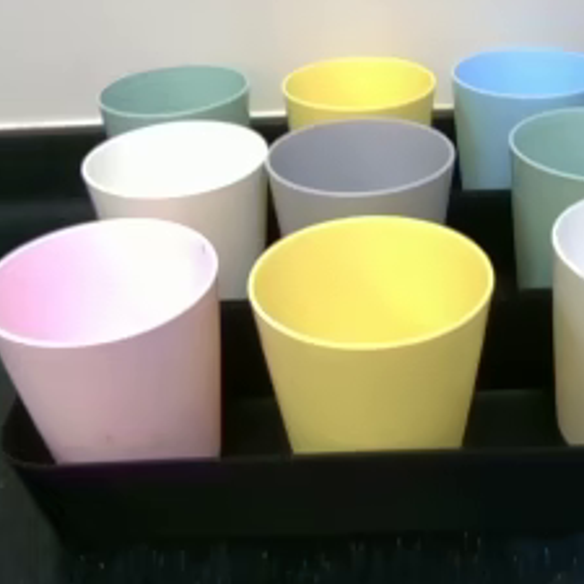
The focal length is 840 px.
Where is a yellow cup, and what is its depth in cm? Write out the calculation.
Pixel: (369, 289)
Edge pixels: (371, 216), (371, 447)
Apparent size = 447 - 216 = 231 px
Physical size: about 7.8 cm
Depth = focal length * physical size / apparent size = 840 * 7.8 / 231 = 28.4 cm
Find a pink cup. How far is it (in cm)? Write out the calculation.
Pixel: (99, 297)
Edge pixels: (95, 225), (102, 461)
Apparent size = sqrt((102 - 95)^2 + (461 - 225)^2) = 236 px
Physical size: about 7.9 cm
Depth = focal length * physical size / apparent size = 840 * 7.9 / 236 = 28.1 cm
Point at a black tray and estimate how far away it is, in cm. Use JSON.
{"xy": [515, 484], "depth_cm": 26.3}
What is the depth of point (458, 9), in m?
0.45
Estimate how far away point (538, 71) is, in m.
0.43
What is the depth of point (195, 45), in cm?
46.5
